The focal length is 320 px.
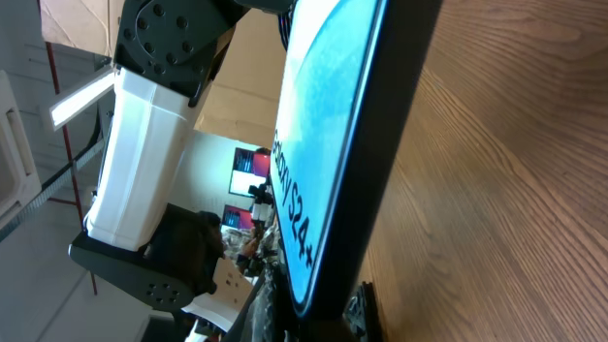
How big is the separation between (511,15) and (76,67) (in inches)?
152.88

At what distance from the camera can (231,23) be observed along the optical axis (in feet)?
0.644

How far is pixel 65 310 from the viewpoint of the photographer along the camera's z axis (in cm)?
386.6

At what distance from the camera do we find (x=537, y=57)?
0.326 meters

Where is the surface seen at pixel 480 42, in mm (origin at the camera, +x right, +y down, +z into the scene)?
(243, -177, 431)

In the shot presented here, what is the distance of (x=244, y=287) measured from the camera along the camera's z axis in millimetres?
389

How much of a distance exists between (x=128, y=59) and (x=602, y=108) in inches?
13.92

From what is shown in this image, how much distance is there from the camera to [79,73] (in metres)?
3.190

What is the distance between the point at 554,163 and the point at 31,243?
4.577 m

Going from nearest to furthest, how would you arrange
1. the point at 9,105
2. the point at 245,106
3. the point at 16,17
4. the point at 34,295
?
the point at 245,106, the point at 9,105, the point at 16,17, the point at 34,295

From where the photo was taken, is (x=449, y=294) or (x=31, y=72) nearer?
(x=449, y=294)

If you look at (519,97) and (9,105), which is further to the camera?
(9,105)

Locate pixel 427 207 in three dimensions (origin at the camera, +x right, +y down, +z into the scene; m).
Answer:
(0.188, 0.056, 0.481)

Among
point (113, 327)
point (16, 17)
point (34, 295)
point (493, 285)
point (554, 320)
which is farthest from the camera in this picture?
point (113, 327)

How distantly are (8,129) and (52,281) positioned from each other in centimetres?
250.9

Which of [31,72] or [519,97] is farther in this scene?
[31,72]

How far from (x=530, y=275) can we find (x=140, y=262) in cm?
36.1

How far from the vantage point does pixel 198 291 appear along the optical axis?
1.075 feet

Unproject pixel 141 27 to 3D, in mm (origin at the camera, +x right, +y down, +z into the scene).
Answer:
(-94, -83, 178)

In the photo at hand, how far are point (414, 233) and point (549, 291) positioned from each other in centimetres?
24.1

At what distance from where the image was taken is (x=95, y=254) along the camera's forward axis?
28.7 centimetres

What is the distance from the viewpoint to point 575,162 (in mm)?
262

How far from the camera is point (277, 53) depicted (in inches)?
33.04
